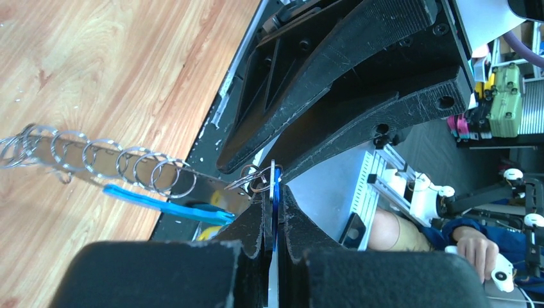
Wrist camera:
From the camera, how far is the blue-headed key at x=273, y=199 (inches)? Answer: Close to 4.6 inches.
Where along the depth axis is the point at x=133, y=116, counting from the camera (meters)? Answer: Maybe 0.396 meters.
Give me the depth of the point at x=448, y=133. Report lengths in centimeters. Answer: 377.9 centimeters from the camera.
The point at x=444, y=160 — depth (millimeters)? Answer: 3707 millimeters from the camera.
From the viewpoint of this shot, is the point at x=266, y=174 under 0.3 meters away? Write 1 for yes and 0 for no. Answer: 1
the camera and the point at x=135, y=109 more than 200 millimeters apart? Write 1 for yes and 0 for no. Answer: 1
